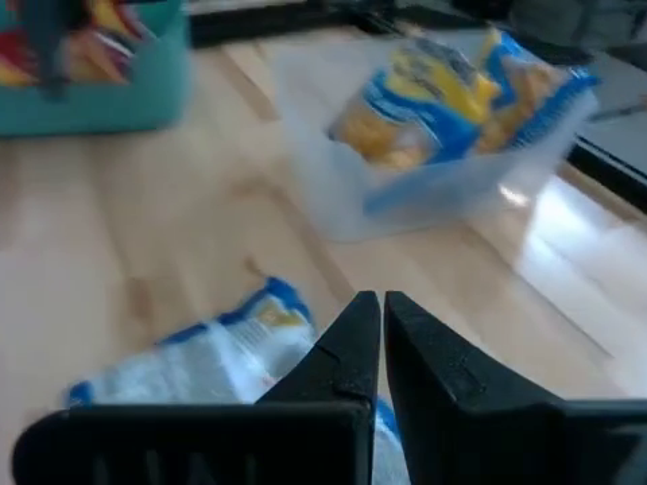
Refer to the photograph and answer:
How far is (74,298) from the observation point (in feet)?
0.85

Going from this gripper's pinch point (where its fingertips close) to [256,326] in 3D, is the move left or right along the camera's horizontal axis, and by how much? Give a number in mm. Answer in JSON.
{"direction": "left", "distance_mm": 47}

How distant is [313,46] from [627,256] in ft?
1.37

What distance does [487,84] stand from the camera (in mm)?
246

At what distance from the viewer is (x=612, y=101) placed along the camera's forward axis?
7.040ft

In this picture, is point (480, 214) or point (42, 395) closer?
point (42, 395)

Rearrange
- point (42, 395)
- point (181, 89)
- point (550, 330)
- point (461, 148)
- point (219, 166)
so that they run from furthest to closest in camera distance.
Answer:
point (181, 89) > point (219, 166) > point (461, 148) > point (550, 330) > point (42, 395)

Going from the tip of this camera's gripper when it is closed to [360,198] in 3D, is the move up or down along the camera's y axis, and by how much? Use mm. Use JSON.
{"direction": "up", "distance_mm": 45}

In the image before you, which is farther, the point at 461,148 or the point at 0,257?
the point at 0,257

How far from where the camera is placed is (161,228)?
0.993 ft

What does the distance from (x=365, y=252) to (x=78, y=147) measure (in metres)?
0.27

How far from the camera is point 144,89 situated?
1.191 feet

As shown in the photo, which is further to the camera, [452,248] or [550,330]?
[452,248]

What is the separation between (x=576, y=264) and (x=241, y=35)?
1.538ft

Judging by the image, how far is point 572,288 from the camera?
259 millimetres

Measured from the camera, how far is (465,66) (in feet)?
0.84

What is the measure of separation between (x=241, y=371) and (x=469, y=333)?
4.95 inches

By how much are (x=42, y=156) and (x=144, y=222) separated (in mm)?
135

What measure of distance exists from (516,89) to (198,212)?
23.0cm

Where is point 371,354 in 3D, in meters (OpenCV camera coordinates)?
(0.008, 0.019, 0.072)

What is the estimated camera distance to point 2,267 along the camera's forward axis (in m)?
0.28

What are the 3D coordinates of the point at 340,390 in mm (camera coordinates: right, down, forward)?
(2, 21, 61)

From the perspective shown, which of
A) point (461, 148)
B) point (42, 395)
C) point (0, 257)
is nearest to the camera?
point (42, 395)

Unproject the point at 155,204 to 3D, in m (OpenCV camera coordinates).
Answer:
(-0.120, -0.028, 0.322)

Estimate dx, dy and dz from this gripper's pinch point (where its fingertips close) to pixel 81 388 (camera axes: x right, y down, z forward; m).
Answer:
(-0.119, 0.044, 0.082)

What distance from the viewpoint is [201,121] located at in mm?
408

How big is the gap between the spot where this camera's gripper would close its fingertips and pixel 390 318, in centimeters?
1.8
